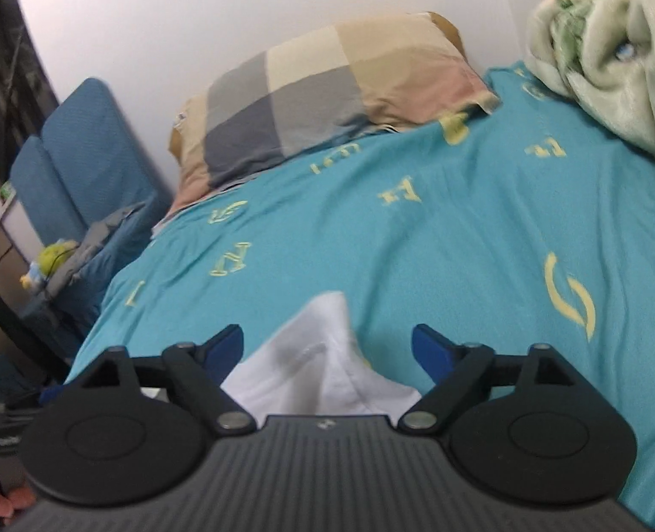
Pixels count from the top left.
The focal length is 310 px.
Prompt: the depth at the spot at 151,382? Answer in inches. Tell me briefly.
Response: In camera coordinates, the spot at 151,382 has a depth of 3.2 inches.

Prompt: the depth at the spot at 425,26? Answer in inches. Tell me briefly.
Response: In camera coordinates, the spot at 425,26 has a depth of 22.3 inches.

Prompt: the depth at the spot at 346,84? Answer in inches. Tell me briefly.
Response: In camera coordinates, the spot at 346,84 has a depth of 21.2 inches.

